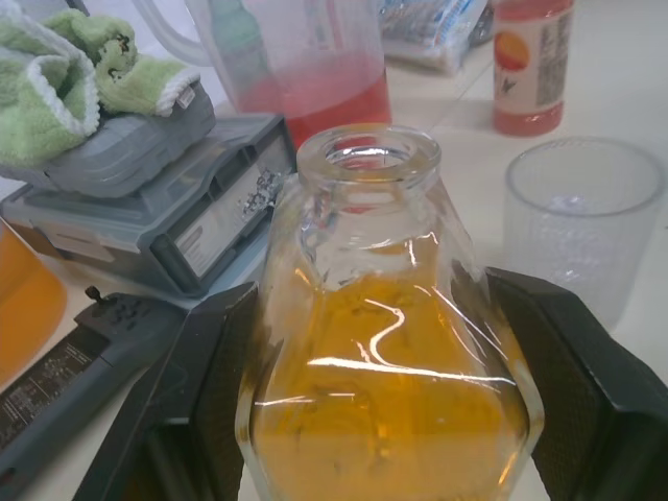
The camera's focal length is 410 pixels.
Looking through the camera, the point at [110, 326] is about 29.1 centimetres away.
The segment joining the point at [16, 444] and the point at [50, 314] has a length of 13.7 centimetres.
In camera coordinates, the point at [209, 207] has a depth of 29.7 centimetres.
